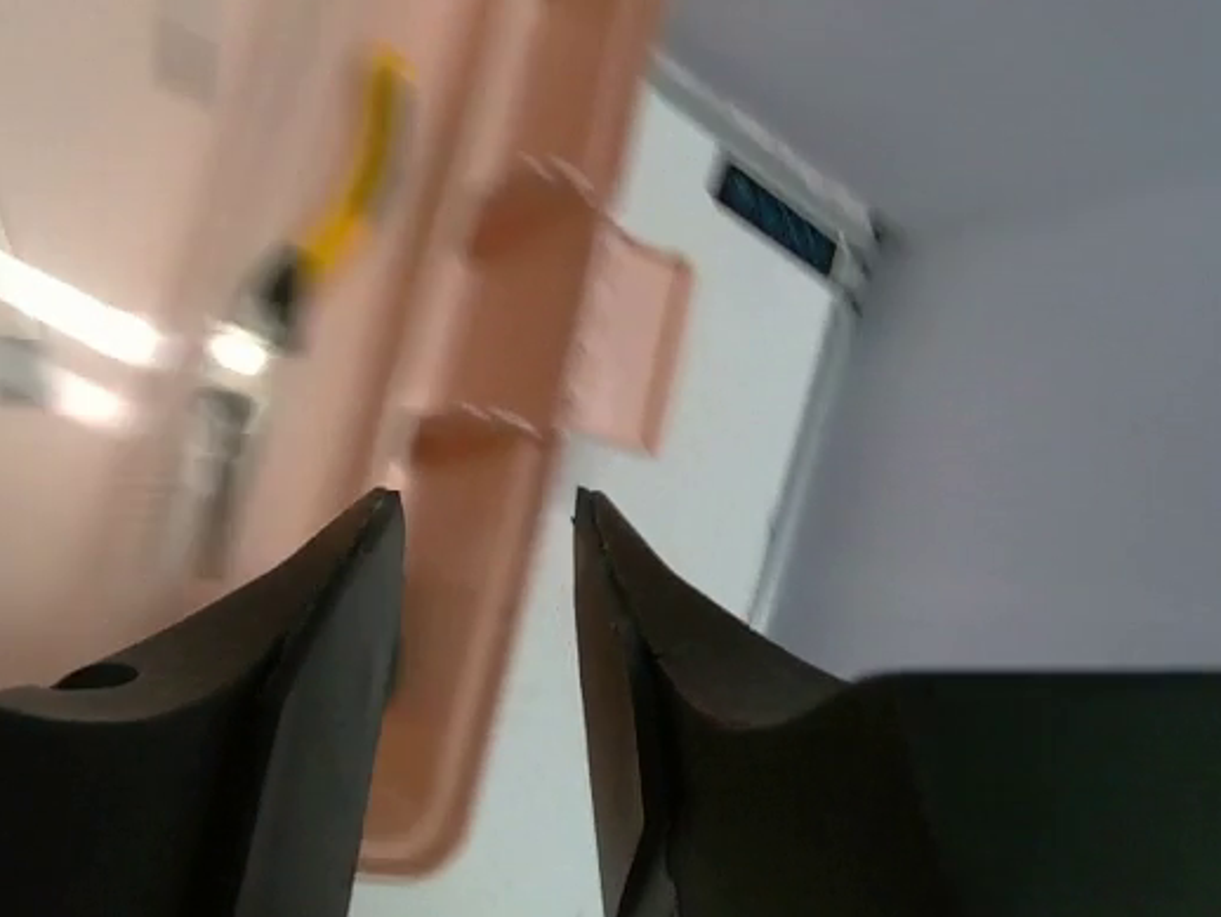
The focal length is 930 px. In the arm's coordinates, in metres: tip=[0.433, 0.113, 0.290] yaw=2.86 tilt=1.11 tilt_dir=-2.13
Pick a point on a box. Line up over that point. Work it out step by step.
Box: pixel (53, 114)
Where the gripper would land: (262, 528)
Gap right in the image: about -0.066 m
Gap up in the image: about 0.112 m
Image right, in the arm's axes = (cos(yaw), sin(yaw)) = (cos(2.86), sin(2.86)) = (-0.961, 0.278)
Image up, in the arm's axes = (-sin(yaw), cos(yaw)) = (-0.278, -0.961)
Move = gap right * image right + gap up * image up = -0.066 * (-0.961, 0.278) + 0.112 * (-0.278, -0.961) = (0.032, -0.126) m
New position = tip + move = (0.433, 0.113) + (0.032, -0.126) = (0.465, -0.013) m
Distance to move = sqrt(0.032^2 + (-0.126)^2) = 0.130 m
Lined up before the move (within 0.02 m)? 0.130 >= 0.02, so no
